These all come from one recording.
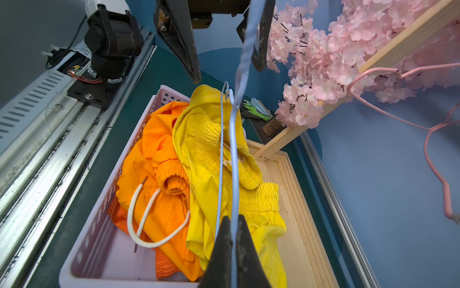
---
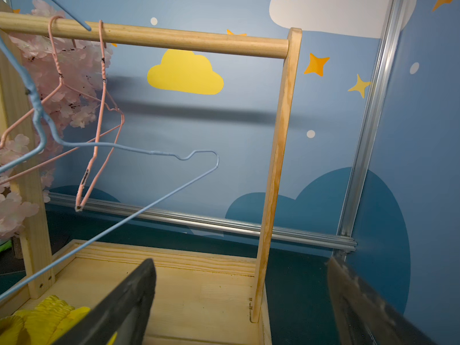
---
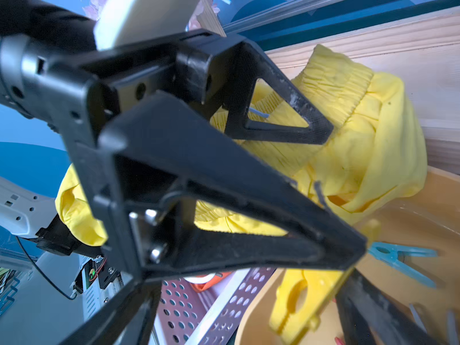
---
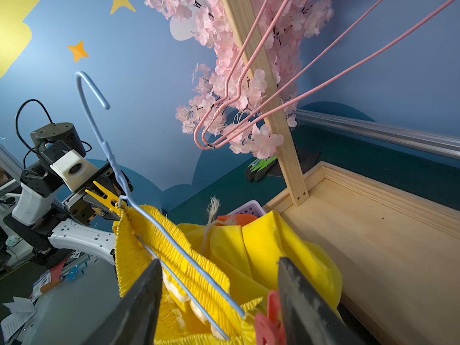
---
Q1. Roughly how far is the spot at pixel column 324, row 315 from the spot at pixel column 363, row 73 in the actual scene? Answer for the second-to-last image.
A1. 8.6 in.

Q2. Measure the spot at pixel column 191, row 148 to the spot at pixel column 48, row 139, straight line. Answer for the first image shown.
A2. 10.1 in.

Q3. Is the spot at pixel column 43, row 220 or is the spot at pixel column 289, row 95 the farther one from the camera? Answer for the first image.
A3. The spot at pixel column 289, row 95.

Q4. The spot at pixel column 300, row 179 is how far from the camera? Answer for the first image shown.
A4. 26.4 in.

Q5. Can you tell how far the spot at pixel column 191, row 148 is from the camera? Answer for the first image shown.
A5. 10.0 in.

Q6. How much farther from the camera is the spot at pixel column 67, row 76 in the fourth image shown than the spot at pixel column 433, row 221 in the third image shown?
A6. 15.4 in.

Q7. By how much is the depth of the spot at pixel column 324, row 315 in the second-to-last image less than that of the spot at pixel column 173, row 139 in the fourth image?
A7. 22.8 in.

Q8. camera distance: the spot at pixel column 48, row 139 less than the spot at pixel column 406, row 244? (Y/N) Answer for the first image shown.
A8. Y.

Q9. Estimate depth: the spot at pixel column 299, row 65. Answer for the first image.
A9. 20.9 in.

